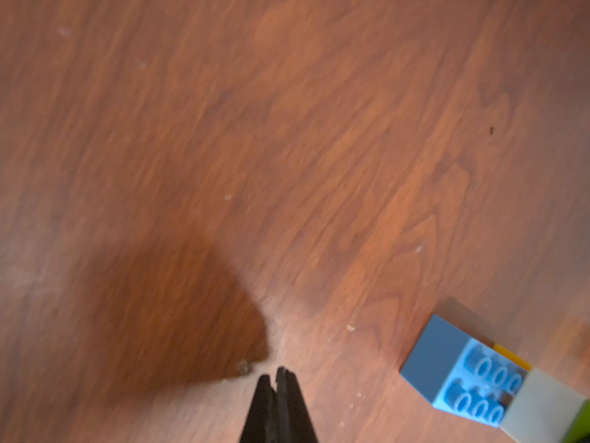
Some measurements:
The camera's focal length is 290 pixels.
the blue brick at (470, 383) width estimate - 0.031 m.
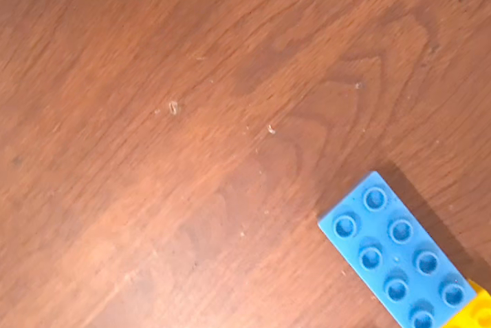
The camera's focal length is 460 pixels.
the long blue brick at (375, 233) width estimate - 0.031 m.
